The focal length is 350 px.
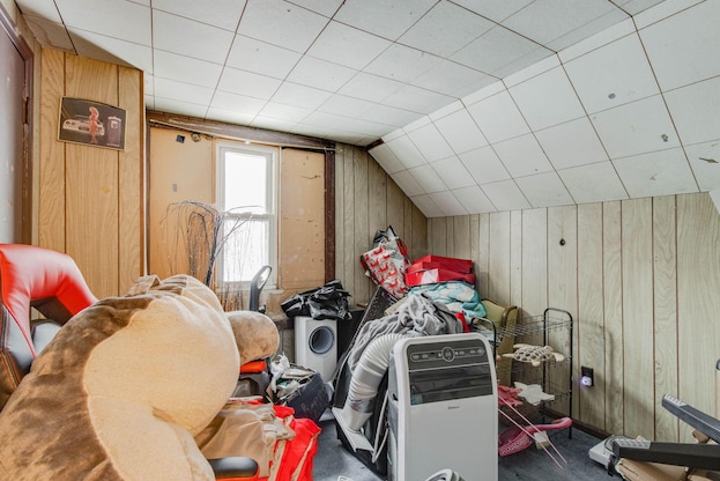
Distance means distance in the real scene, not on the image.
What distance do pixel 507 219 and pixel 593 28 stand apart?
1557 millimetres

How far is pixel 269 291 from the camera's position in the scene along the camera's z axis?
3.09 m

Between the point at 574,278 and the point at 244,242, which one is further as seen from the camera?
the point at 244,242

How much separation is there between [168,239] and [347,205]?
1571 millimetres

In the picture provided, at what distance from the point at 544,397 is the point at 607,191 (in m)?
1.36

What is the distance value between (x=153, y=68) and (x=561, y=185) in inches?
105

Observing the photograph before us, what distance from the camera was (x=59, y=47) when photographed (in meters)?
1.80

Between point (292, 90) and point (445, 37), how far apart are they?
1.04m

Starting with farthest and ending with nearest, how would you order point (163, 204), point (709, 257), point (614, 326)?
point (163, 204), point (614, 326), point (709, 257)

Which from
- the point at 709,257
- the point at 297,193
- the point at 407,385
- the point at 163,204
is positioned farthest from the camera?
the point at 297,193

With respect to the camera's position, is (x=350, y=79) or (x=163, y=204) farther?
(x=163, y=204)

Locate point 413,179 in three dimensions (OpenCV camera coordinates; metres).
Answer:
(0.52, -0.59, 3.41)

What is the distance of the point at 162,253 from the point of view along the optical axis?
2691 millimetres

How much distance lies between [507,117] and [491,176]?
22.4 inches

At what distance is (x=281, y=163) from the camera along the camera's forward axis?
314 centimetres

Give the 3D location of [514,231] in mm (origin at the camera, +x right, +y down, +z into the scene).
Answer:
(1265, -71, 2867)

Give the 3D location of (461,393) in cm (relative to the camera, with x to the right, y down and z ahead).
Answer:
(44, 67, 153)

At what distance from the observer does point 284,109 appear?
8.52 feet

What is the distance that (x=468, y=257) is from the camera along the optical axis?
3.27m

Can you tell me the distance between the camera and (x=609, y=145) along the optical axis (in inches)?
78.9

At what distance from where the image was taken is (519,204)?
278cm

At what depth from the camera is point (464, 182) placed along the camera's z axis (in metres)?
2.98

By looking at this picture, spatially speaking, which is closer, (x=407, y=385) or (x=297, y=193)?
(x=407, y=385)
